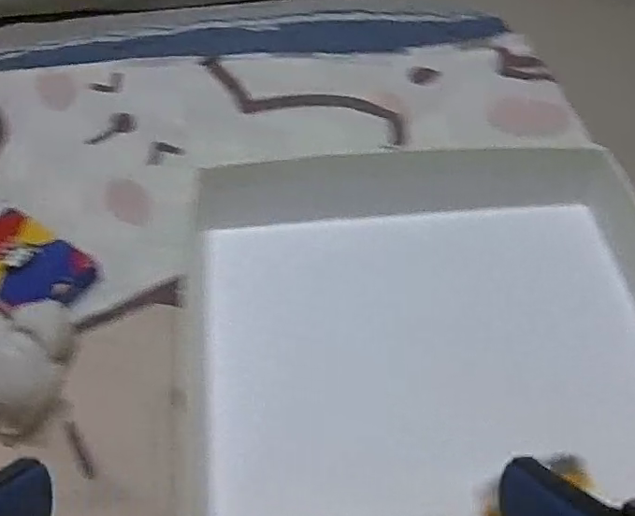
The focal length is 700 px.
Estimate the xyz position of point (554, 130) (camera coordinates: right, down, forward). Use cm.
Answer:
(18.4, -10.0, 51.1)

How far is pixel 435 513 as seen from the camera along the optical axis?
31.6 centimetres

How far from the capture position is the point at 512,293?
1.358 feet

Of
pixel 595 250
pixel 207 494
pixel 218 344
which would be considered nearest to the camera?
pixel 207 494

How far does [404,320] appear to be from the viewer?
1.310 ft

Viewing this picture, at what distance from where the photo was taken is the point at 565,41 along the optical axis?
0.65 metres

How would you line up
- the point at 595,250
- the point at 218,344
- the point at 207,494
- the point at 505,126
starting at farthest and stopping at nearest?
the point at 505,126
the point at 595,250
the point at 218,344
the point at 207,494

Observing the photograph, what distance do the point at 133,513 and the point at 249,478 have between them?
0.06 metres

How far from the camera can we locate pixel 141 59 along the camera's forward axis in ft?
1.77

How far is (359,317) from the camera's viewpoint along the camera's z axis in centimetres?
40.0

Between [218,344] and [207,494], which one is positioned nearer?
[207,494]

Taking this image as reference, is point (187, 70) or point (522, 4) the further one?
point (522, 4)

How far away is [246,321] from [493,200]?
187mm

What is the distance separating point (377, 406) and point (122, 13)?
1.747ft

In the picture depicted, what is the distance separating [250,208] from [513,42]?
1.000ft

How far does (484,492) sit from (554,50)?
1.563ft

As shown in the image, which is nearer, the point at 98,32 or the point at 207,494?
the point at 207,494

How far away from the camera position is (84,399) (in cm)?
35.8

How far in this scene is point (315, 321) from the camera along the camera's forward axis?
1.303 feet

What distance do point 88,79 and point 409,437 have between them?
1.249 ft

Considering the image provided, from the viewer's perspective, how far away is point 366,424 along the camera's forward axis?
0.35 metres

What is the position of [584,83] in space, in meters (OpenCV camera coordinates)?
(0.250, -0.164, 0.600)

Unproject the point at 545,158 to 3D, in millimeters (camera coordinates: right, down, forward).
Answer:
(151, -66, 438)
